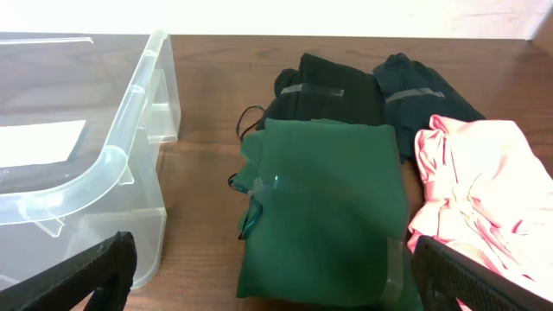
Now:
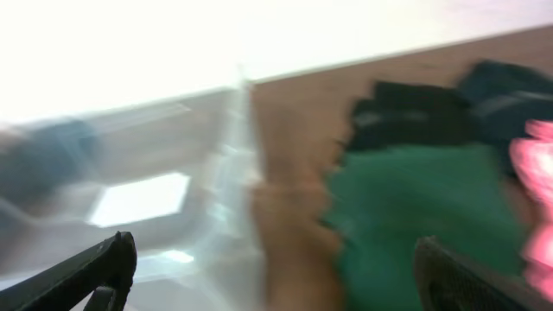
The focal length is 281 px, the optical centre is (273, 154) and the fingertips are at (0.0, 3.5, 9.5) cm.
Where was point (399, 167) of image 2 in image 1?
[313, 137]
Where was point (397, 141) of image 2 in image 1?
[314, 113]
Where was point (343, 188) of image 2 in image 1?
[257, 151]
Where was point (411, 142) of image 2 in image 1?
[327, 116]
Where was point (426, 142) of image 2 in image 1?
[340, 119]
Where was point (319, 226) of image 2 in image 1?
[229, 189]
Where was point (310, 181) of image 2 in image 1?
[227, 144]
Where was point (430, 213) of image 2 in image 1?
[336, 183]
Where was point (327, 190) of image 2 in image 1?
[241, 152]
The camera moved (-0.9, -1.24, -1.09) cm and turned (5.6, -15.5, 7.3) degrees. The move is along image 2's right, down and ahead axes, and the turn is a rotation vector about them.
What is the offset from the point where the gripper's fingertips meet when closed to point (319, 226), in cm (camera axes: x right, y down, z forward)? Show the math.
In image 1: (229, 189)
Lens distortion: small
With the camera's turn undone = (229, 189) rotated by (-5.6, 15.5, -7.3) degrees = (312, 218)
Shift in y = 218 - 226 = -8 px, too small to triangulate
Estimated depth ≈ 29.7 cm
Right of the camera = (x - centre x) * depth / focal length = (319 - 273) * 29.7 / 281 = 4.9 cm
Down from the camera = (y - centre y) * depth / focal length = (226 - 154) * 29.7 / 281 = 7.6 cm
Offset = (right, down, depth) - fingertips = (4.9, 7.6, 29.7) - (0.0, 3.5, 9.5) = (4.9, 4.1, 20.2) cm
Between the fingers? no
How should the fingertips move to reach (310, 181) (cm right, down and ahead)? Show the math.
In image 1: (227, 144)
Lens distortion: small
With the camera's turn undone = (227, 144) rotated by (-5.6, 15.5, -7.3) degrees = (304, 173)
Shift in y = 173 - 181 = -8 px, too small to triangulate
Estimated depth ≈ 34.8 cm
Right of the camera = (x - centre x) * depth / focal length = (310 - 273) * 34.8 / 281 = 4.6 cm
Down from the camera = (y - centre y) * depth / focal length = (181 - 154) * 34.8 / 281 = 3.3 cm
Offset = (right, down, depth) - fingertips = (4.6, 3.3, 34.8) - (0.0, 3.5, 9.5) = (4.6, -0.2, 25.3) cm
Between the fingers? no
